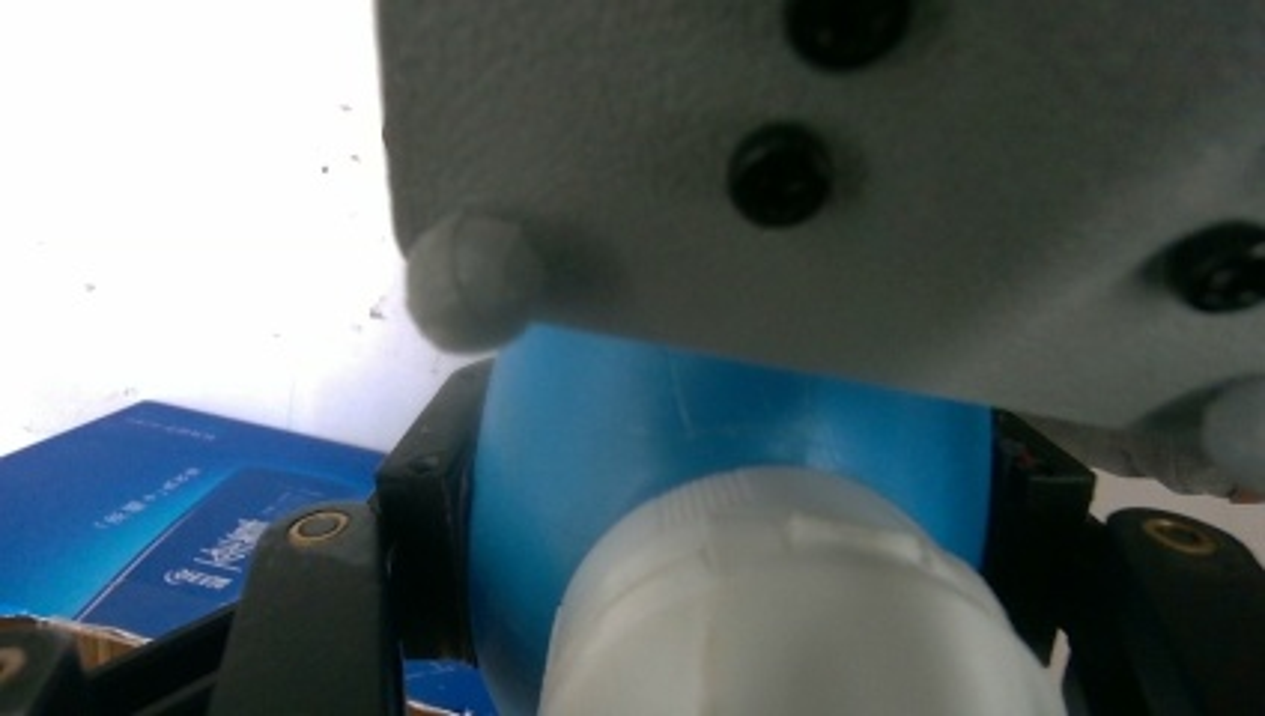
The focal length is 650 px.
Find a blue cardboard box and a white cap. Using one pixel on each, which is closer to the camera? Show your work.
Blue cardboard box: pixel (141, 499), depth ≈ 27.8 cm
White cap: pixel (765, 601), depth ≈ 5.4 cm
Comparison: 5.4 < 27.8
Answer: white cap
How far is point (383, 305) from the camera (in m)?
0.344
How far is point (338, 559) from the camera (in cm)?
7.0
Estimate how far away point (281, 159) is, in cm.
32.5
